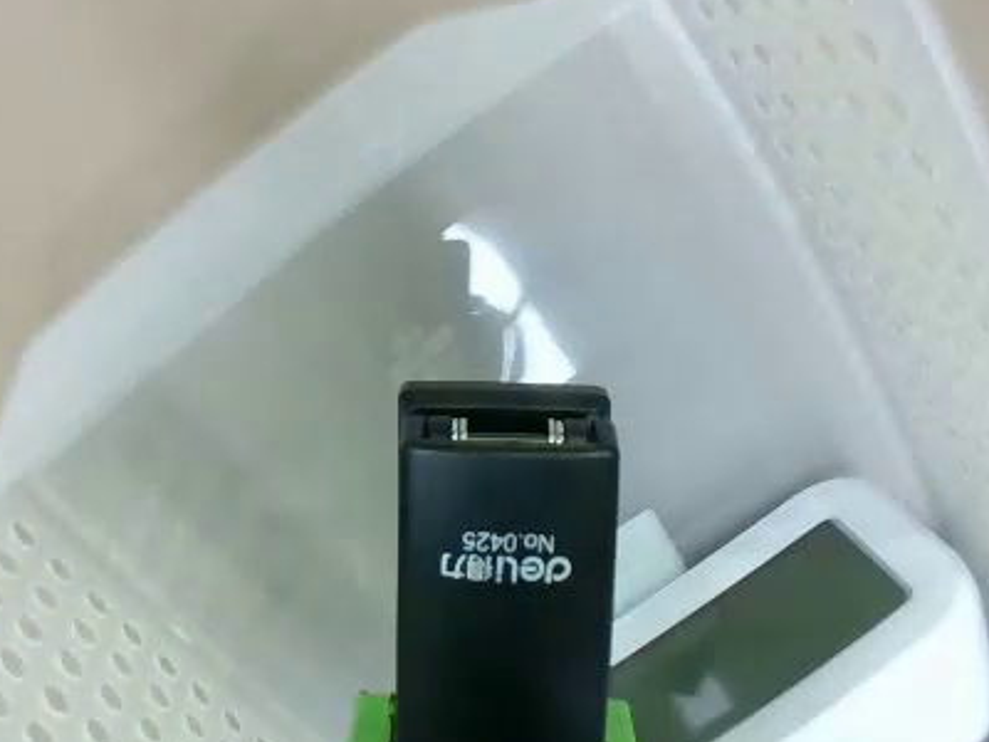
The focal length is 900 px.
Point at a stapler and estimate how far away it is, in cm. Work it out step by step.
Position in the image: (503, 681)
Edge pixels: (396, 708), (603, 713)
Size in the image = sqrt((603 - 396)**2 + (713 - 708)**2) = 207 px
Real size ~ 2.6 cm
Depth = focal length * real size / size in the image = 900 * 2.6 / 207 = 11.3 cm
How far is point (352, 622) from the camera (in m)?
0.23
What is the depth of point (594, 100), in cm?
18.6
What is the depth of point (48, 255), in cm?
18.4
